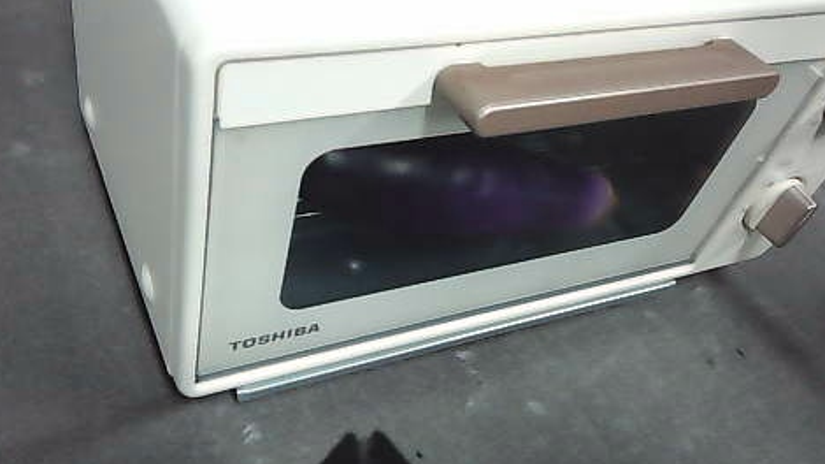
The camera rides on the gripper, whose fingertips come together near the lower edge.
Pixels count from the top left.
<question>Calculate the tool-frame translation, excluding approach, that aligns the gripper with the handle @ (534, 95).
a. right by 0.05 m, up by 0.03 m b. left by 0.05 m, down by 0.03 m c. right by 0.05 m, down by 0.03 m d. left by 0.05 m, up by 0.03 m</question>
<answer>a</answer>
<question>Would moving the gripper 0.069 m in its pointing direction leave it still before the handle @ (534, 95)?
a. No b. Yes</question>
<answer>b</answer>
